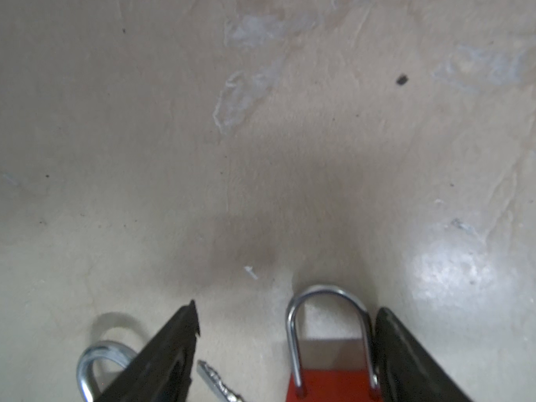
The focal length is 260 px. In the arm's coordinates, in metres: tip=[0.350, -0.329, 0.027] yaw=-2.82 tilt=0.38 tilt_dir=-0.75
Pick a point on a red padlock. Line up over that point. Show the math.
Red padlock: at (322, 392)
Spot straight below the gripper: (288, 306)
Error right in the picture ≈ 0.014 m
Error up in the picture ≈ -0.028 m
Picture right, in the arm's axes = (cos(yaw), sin(yaw)) = (cos(-2.82), sin(-2.82)) = (-0.949, -0.316)
Picture up, in the arm's axes = (-sin(yaw), cos(yaw)) = (0.316, -0.949)
Move = error right · picture right + error up · picture up = 0.014 · (-0.949, -0.316) + (-0.028) · (0.316, -0.949) = (-0.022, 0.022) m
New position = tip + move = (0.350, -0.329) + (-0.022, 0.022) = (0.328, -0.307) m
Length of the move = √((-0.022)² + 0.022²) = 0.031 m
Already lined up (within 0.02 m)? 0.031 ≥ 0.02, so no
